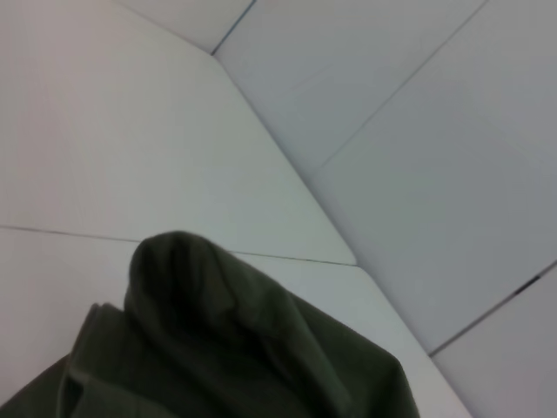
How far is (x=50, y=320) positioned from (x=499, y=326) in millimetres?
657

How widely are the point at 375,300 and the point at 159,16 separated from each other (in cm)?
67.7

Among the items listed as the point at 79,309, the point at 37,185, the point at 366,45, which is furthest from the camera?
the point at 366,45

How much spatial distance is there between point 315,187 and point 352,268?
7.88 inches

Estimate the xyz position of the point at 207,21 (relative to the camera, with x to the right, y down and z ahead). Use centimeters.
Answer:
(-13.5, -39.8, 111.2)

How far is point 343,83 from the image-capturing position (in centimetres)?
100.2

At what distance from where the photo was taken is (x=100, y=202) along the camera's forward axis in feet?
1.703

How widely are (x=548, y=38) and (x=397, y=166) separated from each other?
29.4 centimetres

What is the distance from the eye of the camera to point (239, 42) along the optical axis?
3.801 feet

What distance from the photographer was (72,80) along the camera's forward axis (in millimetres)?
657

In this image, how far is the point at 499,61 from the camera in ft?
2.767

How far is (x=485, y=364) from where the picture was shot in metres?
0.806

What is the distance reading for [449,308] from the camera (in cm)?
84.4

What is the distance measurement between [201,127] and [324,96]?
289mm

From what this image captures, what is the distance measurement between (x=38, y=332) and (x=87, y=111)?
13.16 inches

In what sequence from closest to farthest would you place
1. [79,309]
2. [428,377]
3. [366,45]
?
[79,309] → [428,377] → [366,45]

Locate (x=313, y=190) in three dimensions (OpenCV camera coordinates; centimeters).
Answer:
(7.9, -4.2, 101.1)

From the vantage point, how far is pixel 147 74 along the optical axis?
0.845 meters

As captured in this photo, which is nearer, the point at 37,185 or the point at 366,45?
the point at 37,185

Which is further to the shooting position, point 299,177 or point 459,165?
point 299,177

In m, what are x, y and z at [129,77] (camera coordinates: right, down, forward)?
(-0.211, -0.198, 0.786)

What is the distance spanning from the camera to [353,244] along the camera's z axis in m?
0.950

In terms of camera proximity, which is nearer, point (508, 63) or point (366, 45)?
point (508, 63)
